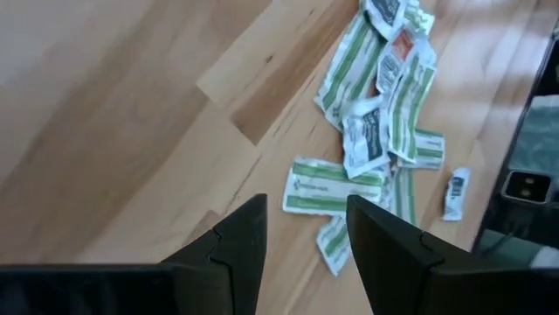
Prompt: How far is the surface at (442, 179) from where the picture was taken?
Response: Approx. 28.5 cm

Prompt: How far is the surface at (326, 108) from where the picture was taken?
Response: Approx. 17.9 cm

Prompt: How far is the surface at (152, 176) from where the picture was taken?
Response: Approx. 12.3 cm

Prompt: How far is the surface at (485, 182) from where the picture was taken?
Response: Approx. 35.7 cm

Prompt: How far is the surface at (387, 248) from where the picture was taken?
Response: Approx. 7.2 cm

Prompt: How far is the surface at (522, 253) from where the picture was taken?
Response: Approx. 34.5 cm

